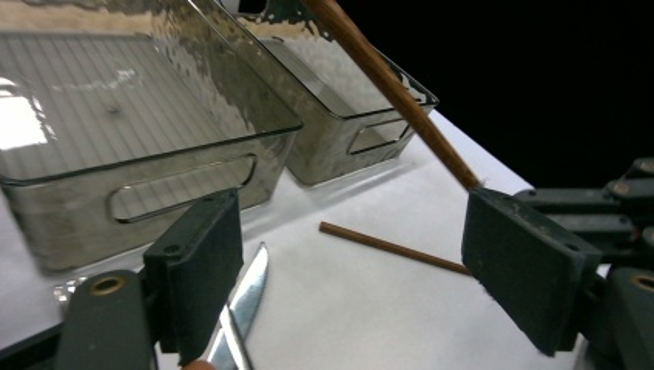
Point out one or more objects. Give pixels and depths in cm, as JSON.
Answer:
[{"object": "knife blade", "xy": [246, 302], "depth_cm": 20.2}]

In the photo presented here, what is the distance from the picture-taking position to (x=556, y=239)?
0.070 m

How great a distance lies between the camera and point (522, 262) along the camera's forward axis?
7.7cm

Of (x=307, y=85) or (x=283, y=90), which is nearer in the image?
(x=283, y=90)

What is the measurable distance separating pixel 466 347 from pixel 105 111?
0.331 metres

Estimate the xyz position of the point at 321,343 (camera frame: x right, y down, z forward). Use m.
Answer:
(-0.003, 0.097, 0.205)

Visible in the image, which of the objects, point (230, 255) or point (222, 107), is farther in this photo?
point (222, 107)

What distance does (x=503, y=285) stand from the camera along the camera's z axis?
0.274ft

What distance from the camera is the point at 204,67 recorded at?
0.978ft

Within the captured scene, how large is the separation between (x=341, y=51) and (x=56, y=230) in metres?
0.347

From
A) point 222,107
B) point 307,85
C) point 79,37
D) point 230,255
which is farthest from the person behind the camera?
point 307,85

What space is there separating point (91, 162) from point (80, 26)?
0.183 metres

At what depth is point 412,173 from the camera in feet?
1.218

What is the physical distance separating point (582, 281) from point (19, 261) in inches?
9.50

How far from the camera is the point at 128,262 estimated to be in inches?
7.70

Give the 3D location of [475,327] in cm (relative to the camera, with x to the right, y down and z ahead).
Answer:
(11.4, 10.9, 25.4)

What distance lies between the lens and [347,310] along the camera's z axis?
22.6 centimetres

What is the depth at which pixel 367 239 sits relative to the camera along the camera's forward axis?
0.889 feet
